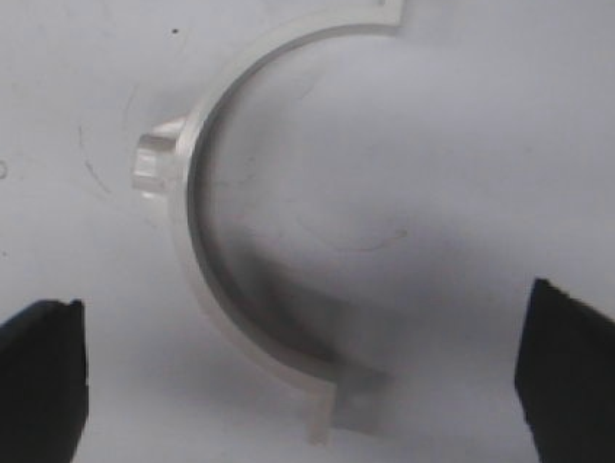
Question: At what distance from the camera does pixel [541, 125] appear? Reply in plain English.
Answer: That's 9.2 inches.

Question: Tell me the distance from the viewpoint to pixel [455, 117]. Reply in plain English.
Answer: About 9.1 inches from the camera.

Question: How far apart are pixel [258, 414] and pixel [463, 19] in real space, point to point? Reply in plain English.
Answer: 5.7 inches

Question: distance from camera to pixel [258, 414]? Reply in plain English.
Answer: It's roughly 9.4 inches from the lens.

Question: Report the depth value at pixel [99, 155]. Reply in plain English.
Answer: I'd estimate 9.0 inches.

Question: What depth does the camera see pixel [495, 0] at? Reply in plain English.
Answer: Estimated at 9.0 inches.

